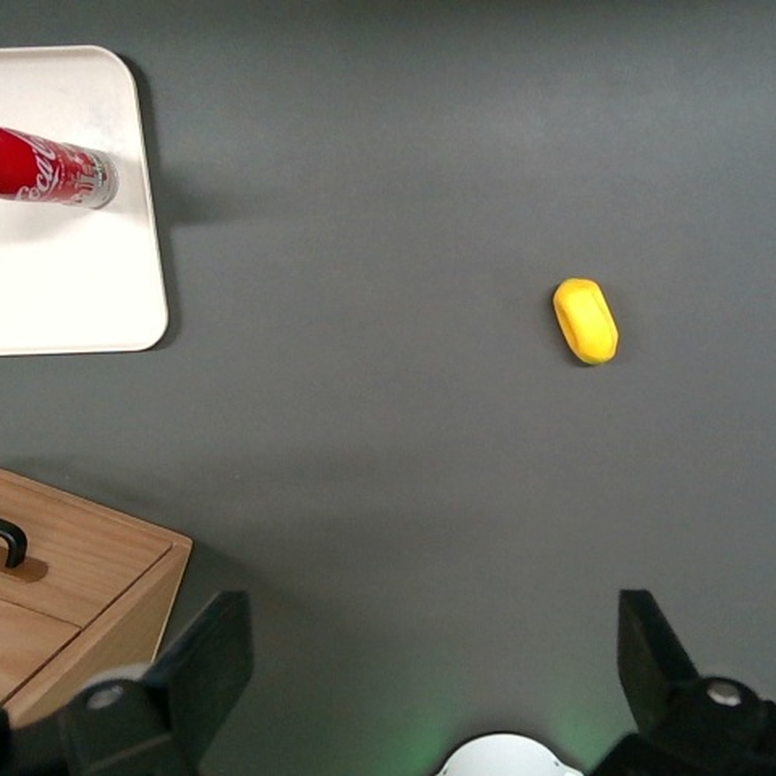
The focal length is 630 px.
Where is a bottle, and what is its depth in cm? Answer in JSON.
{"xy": [8, 162], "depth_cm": 44.4}
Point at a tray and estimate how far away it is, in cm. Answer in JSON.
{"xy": [41, 278], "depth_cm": 58.4}
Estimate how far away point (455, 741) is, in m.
0.705
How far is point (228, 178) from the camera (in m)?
0.566
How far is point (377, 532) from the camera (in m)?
0.646
